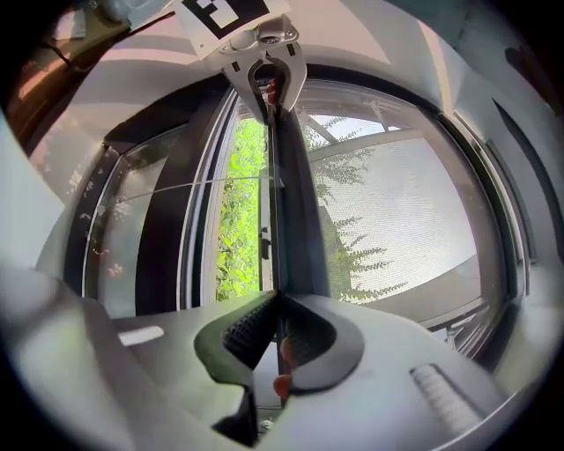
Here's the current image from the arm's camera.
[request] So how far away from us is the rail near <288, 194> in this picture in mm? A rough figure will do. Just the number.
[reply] 119
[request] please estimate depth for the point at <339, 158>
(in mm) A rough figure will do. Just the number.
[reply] 479
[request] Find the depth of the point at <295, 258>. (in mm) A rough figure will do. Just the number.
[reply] 106
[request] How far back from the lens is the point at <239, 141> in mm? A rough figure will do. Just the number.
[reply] 621
